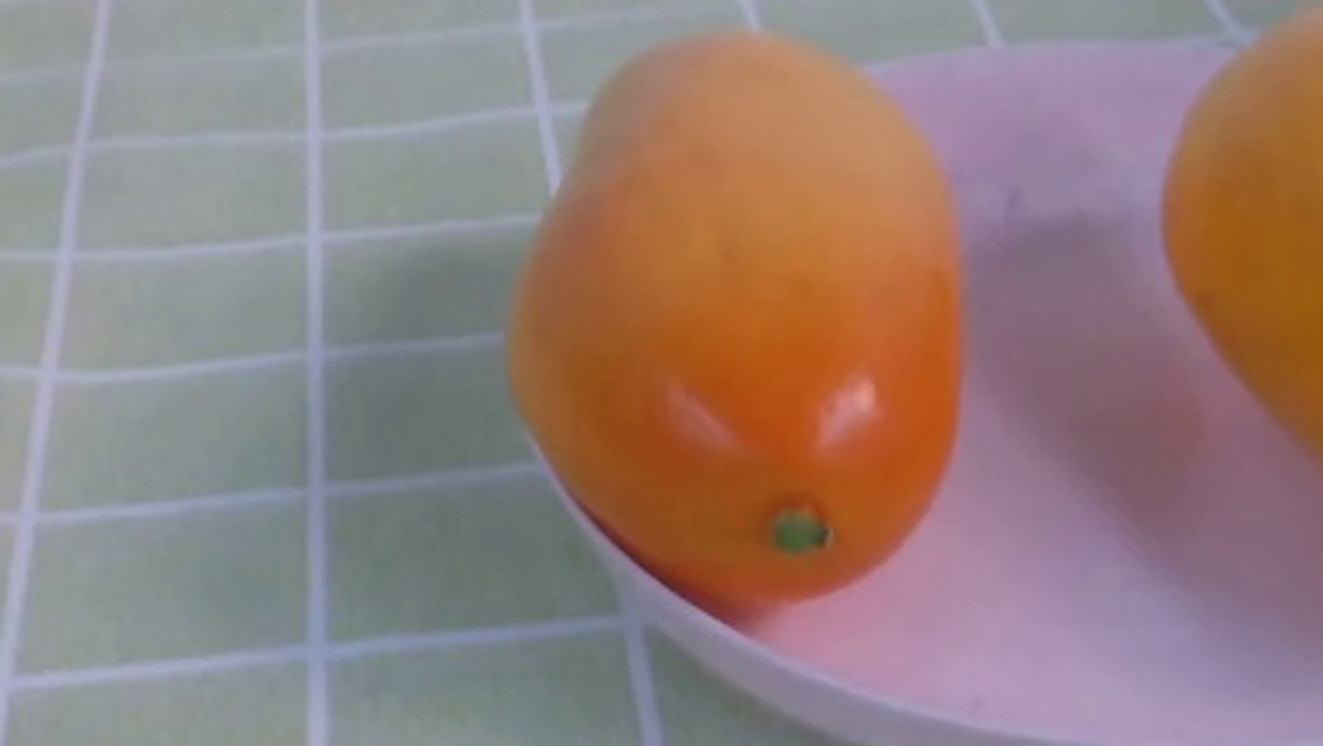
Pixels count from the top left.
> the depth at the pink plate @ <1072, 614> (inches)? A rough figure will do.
12 inches
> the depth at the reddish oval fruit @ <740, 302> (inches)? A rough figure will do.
11 inches
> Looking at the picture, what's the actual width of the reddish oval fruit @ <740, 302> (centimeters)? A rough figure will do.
7 centimeters
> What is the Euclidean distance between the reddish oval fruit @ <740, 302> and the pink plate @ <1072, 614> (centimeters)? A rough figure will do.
7 centimeters
